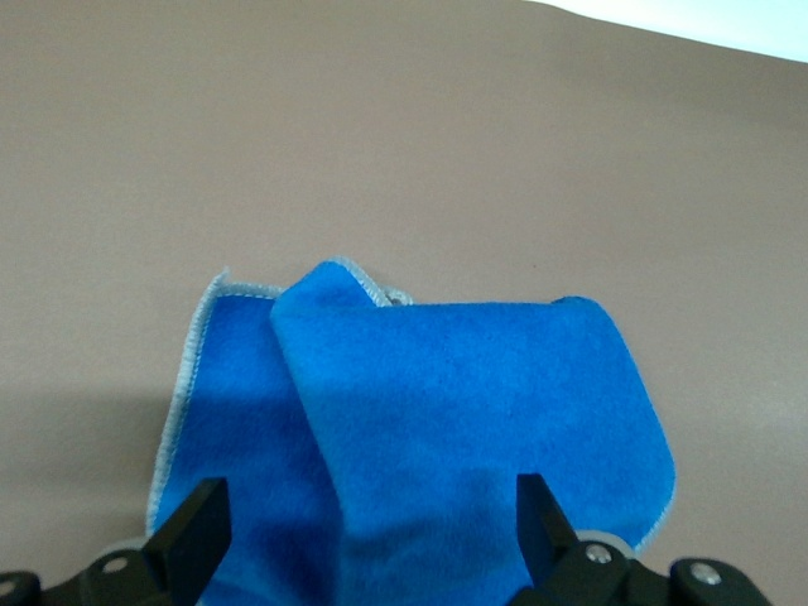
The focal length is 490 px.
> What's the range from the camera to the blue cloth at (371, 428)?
It's roughly 15.7 centimeters from the lens.
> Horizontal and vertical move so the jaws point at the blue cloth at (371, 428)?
About 0.0 centimeters left and 2.1 centimeters up.
